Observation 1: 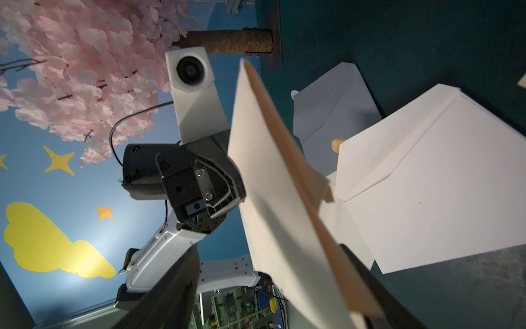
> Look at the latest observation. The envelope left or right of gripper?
Right
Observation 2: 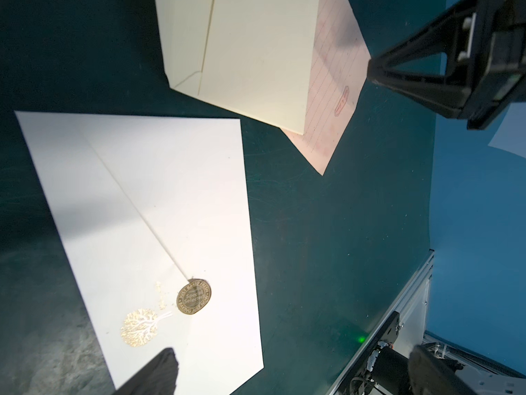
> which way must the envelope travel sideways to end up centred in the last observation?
Right
